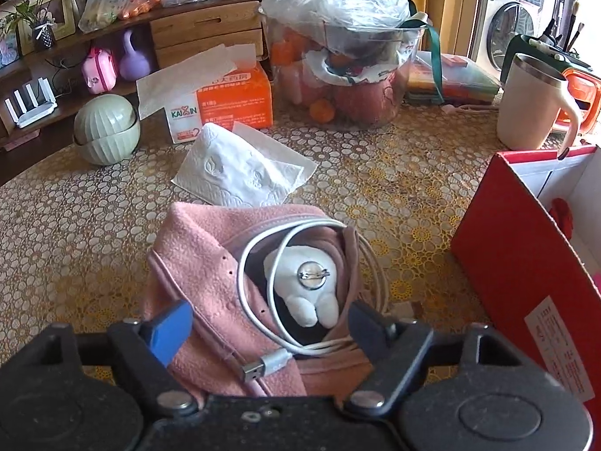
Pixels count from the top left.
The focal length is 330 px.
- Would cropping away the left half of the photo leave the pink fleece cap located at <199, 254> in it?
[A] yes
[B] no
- B
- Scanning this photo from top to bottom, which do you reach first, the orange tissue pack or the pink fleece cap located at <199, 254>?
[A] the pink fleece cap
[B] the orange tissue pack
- B
